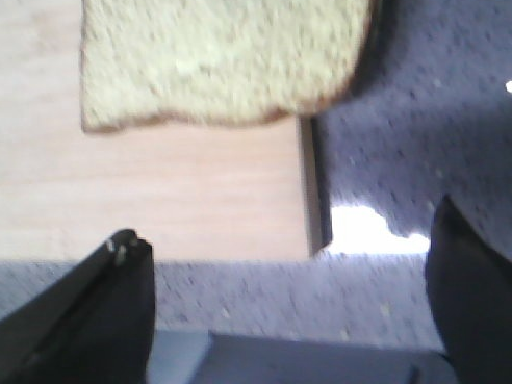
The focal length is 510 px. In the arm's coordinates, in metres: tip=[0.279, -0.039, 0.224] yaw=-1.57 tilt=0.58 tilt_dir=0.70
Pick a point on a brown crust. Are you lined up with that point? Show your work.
Brown crust: pixel (310, 107)
Going straight down, the gripper lands at: (391, 211)
Gap right in the picture ≈ -0.023 m
Gap up in the picture ≈ 0.044 m
Picture right, in the arm's axes = (cos(yaw), sin(yaw)) = (cos(-1.57), sin(-1.57)) = (0.001, -1.000)
Picture up, in the arm's axes = (-sin(yaw), cos(yaw)) = (1.000, 0.001)
Move = gap right · picture right + gap up · picture up = -0.023 · (0.001, -1.000) + 0.044 · (1.000, 0.001) = (0.044, 0.023) m
New position = tip + move = (0.279, -0.039) + (0.044, 0.023) = (0.323, -0.016) m
Length of the move = √(0.044² + 0.023²) = 0.050 m
Lined up (within 0.02 m)? 0.050 ≥ 0.02, so no
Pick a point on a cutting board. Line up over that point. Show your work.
Cutting board: pixel (40, 188)
Going straight down, the gripper lands at: (391, 211)
Gap right in the picture ≈ -0.186 m
Gap up in the picture ≈ 0.011 m
Picture right, in the arm's axes = (cos(yaw), sin(yaw)) = (cos(-1.57), sin(-1.57)) = (0.001, -1.000)
Picture up, in the arm's axes = (-sin(yaw), cos(yaw)) = (1.000, 0.001)
Move = gap right · picture right + gap up · picture up = -0.186 · (0.001, -1.000) + 0.011 · (1.000, 0.001) = (0.011, 0.186) m
New position = tip + move = (0.279, -0.039) + (0.011, 0.186) = (0.290, 0.147) m
Length of the move = √(0.011² + 0.186²) = 0.186 m
Lined up already (within 0.02 m)? 0.186 ≥ 0.02, so no
